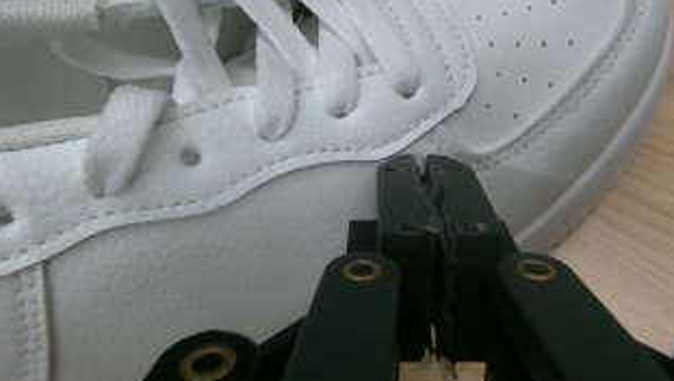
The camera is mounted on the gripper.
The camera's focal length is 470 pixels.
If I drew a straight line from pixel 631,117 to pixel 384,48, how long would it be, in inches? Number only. 3.5
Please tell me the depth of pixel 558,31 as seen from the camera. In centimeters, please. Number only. 12.9
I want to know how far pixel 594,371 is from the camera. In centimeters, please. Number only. 5.1
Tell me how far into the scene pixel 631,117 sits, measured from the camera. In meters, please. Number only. 0.139
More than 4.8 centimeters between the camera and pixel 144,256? Yep.
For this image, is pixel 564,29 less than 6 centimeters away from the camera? Nope.
